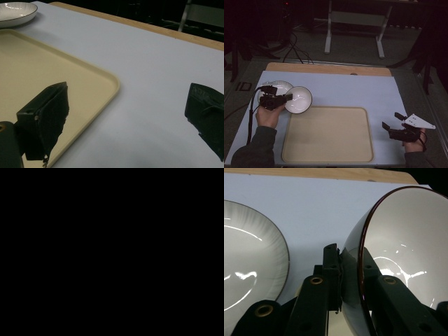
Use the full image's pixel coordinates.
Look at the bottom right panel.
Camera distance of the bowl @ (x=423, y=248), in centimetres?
17.4 centimetres.
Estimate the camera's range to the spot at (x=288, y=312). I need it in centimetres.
6.6 centimetres.
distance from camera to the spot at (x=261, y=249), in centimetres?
20.9 centimetres.
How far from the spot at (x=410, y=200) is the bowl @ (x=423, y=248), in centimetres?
6.6 centimetres.
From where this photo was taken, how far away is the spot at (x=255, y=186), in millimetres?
275 millimetres.
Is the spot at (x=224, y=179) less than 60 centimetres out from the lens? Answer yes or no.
Yes.
